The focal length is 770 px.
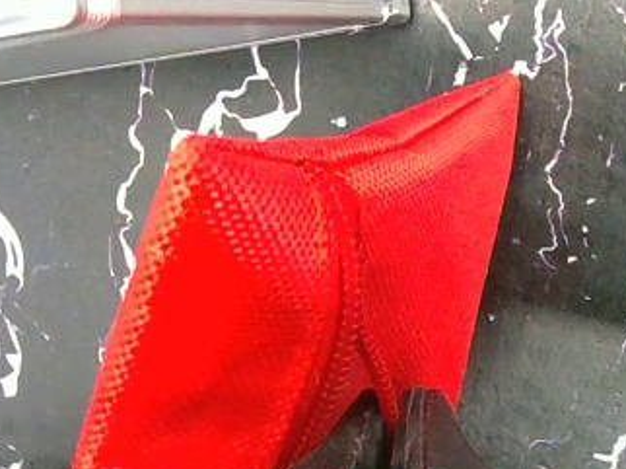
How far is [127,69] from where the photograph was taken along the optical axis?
254 mm

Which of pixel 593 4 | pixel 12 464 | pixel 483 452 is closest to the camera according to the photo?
pixel 593 4

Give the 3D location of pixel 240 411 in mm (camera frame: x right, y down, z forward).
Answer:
(-10, 24, 105)

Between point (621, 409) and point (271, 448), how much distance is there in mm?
134

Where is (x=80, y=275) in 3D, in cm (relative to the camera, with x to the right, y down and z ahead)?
(-8.1, 1.5, 28.7)

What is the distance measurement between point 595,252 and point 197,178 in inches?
5.41

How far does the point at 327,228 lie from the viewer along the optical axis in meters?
0.104

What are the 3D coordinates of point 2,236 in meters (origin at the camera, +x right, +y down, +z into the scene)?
(-0.112, 0.002, 0.300)

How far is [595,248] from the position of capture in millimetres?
195

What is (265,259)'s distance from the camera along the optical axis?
98 mm

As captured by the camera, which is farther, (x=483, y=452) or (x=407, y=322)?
(x=483, y=452)

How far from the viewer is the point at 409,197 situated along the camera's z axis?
13.0 centimetres

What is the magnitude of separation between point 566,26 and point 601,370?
3.62 inches

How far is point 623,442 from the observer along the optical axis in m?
0.204

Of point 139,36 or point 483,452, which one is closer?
point 139,36

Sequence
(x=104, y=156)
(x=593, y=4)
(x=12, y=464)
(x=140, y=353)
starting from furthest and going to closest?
(x=12, y=464) > (x=104, y=156) > (x=593, y=4) > (x=140, y=353)

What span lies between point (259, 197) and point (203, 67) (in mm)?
152

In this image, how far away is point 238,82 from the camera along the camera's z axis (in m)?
0.235

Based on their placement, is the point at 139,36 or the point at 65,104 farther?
the point at 65,104

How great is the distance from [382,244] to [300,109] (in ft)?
0.380

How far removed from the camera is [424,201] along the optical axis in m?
0.137

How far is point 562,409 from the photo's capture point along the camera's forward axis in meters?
0.211

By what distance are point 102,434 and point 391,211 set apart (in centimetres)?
5.4
